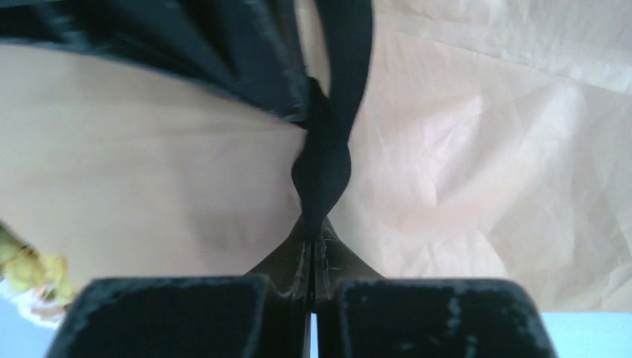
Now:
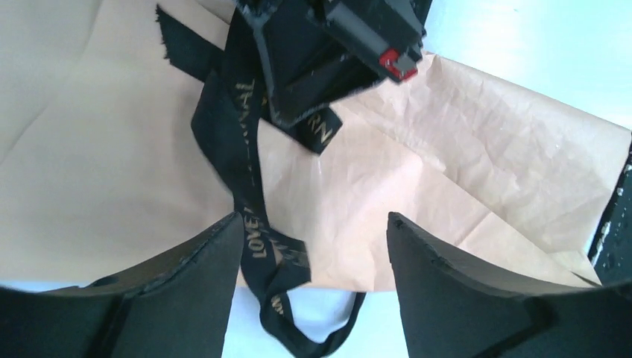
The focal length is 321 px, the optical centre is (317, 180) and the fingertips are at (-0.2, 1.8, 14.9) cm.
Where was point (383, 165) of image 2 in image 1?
[482, 104]
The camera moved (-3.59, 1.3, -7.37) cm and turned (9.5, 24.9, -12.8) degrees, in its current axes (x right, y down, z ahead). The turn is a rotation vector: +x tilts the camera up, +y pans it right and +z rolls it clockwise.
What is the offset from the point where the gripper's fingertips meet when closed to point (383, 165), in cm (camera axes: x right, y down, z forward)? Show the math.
Same point in image 1: (482, 104)
Lens distortion: small
Without the rotation = (482, 104) rotated by (-9.5, -24.9, 12.8) degrees = (335, 183)
Shift in x = 335 - 383 = -48 px
Pixels from centre = 335 - 317 = 18 px
Depth = (focal length * move right - pixels from centre * move ahead) / shift = (321 * (-3.59) - 18 * (-7.37)) / (-48) = (-1152.39 - (-132.66)) / (-48) = -1019.73 / (-48) = 21.2 cm
Right of the camera = (x - centre x) * depth / focal length = (383 - 317) * 21.2 / 321 = 4.4 cm
Down from the camera = (y - centre y) * depth / focal length = (165 - 180) * 21.2 / 321 = -1.0 cm
Offset = (right, down, depth) - fingertips = (4.4, -1.0, 21.2) - (-0.2, 1.8, 14.9) = (4.6, -2.8, 6.3) cm
Between the fingers? no
